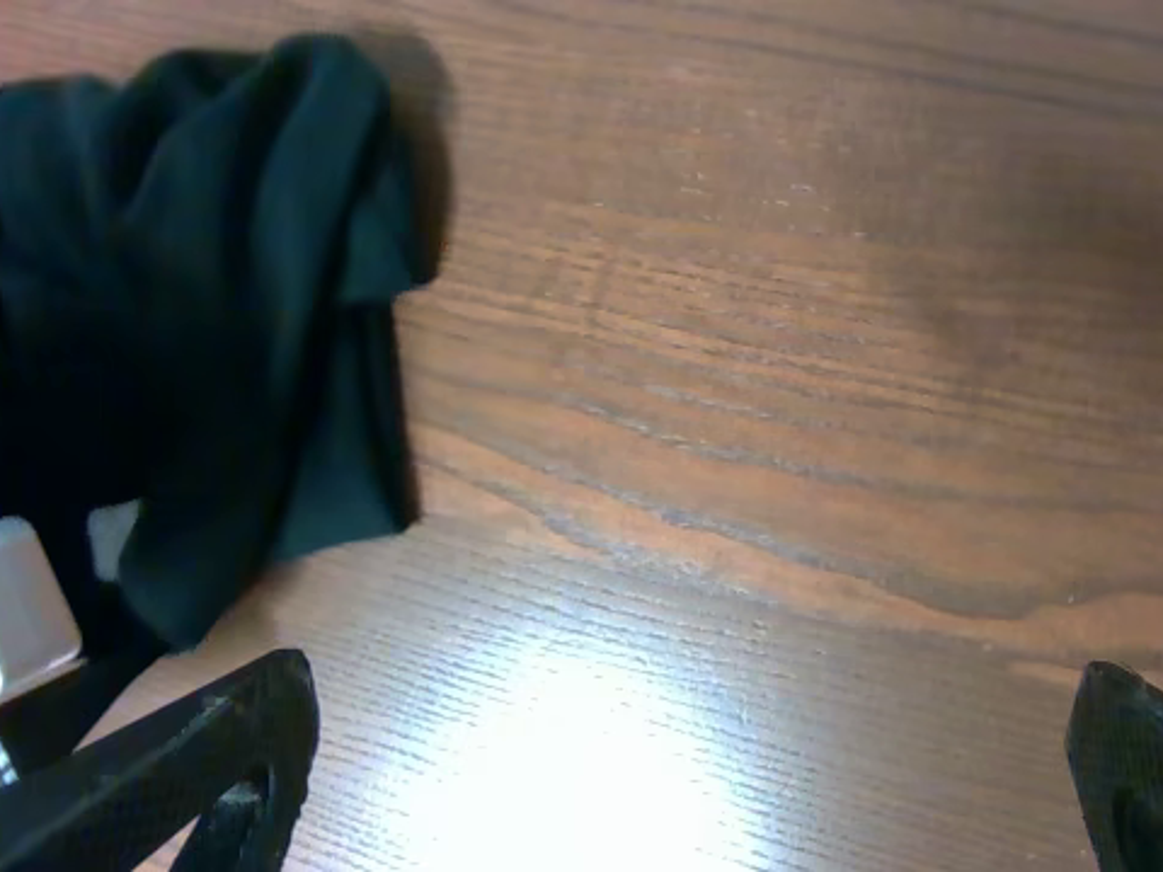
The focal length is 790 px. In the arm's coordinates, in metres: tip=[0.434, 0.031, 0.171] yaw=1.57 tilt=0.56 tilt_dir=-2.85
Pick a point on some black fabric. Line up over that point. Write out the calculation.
Black fabric: pixel (175, 257)
Going straight down, the gripper lands at: (789, 590)
Error right in the image ≈ -0.229 m
Error up in the image ≈ 0.123 m
Image right, in the arm's axes = (cos(yaw), sin(yaw)) = (cos(1.57), sin(1.57)) = (0.001, 1.000)
Image up, in the arm's axes = (-sin(yaw), cos(yaw)) = (-1.000, 0.001)
Move = error right × image right + error up × image up = -0.229 × (0.001, 1.000) + 0.123 × (-1.000, 0.001) = (-0.123, -0.229) m
Goal = tip + move = (0.434, 0.031) + (-0.123, -0.229) = (0.311, -0.198) m
Length of the move = √((-0.123)² + (-0.229)²) = 0.260 m
Lined up before moving (within 0.02 m)? 0.260 ≥ 0.02, so no
